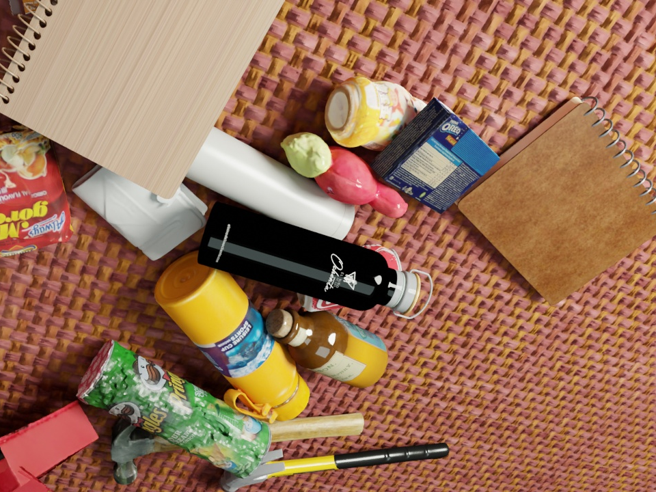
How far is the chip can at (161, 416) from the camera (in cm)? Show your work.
Opposite edges: (89, 365), (262, 458)
Actual span across the line of sight ≈ 22.5 cm
Apparent span = √((262 - 89)² + (458 - 365)²) = 196 px
Focal length ≈ 630 px
Depth = focal length · actual span / apparent span = 630 · 22.5 / 196 = 72.3 cm
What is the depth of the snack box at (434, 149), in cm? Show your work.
Opposite edges: (463, 121), (397, 189)
Actual span across the line of sight ≈ 9.0 cm
Apparent span = √((463 - 397)² + (189 - 121)²) = 95 px
Depth = focal length · actual span / apparent span = 630 · 9.0 / 95 = 59.7 cm
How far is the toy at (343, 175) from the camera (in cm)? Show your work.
Opposite edges: (288, 135), (400, 217)
Actual span across the line of sight ≈ 13.0 cm
Apparent span = √((400 - 288)² + (217 - 135)²) = 139 px
Depth = focal length · actual span / apparent span = 630 · 13.0 / 139 = 58.9 cm
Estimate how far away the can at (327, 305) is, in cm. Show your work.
Opposite edges: (302, 308), (395, 250)
Actual span across the line of sight ≈ 11.7 cm
Apparent span = √((395 - 302)² + (308 - 250)²) = 110 px
Depth = focal length · actual span / apparent span = 630 · 11.7 / 110 = 67.0 cm
